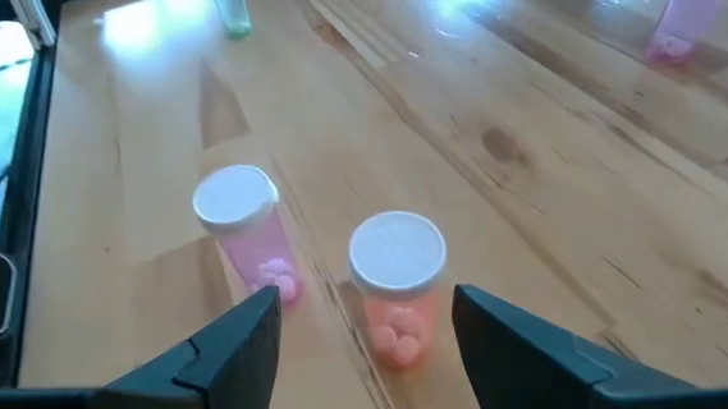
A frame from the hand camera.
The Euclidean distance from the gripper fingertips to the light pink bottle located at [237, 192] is six centimetres.
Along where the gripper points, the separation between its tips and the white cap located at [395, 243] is one centimetre.
